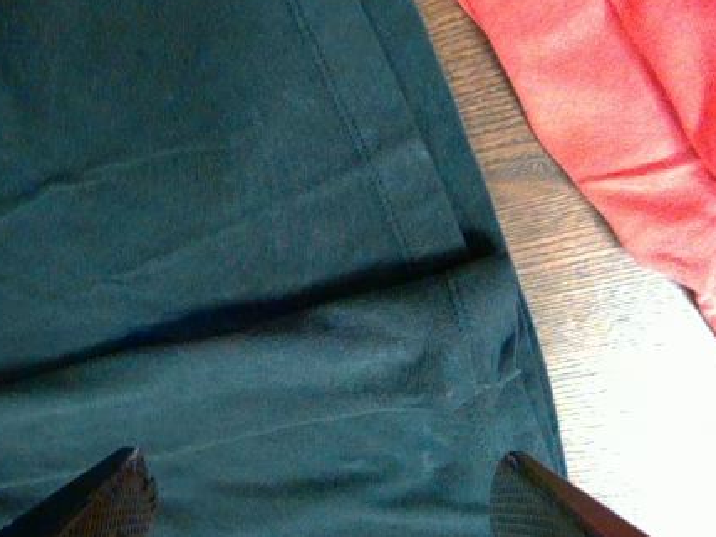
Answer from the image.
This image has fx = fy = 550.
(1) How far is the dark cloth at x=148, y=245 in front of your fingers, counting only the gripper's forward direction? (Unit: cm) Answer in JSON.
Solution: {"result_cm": 15.3}
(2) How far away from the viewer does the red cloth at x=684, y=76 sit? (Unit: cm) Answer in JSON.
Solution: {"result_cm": 15.6}
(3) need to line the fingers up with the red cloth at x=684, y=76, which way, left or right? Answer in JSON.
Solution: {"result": "right"}
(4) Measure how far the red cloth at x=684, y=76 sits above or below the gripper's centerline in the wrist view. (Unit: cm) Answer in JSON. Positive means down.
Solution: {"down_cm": -6.0}
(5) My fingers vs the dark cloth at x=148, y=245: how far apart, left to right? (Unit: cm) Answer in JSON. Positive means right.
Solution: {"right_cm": -7.7}
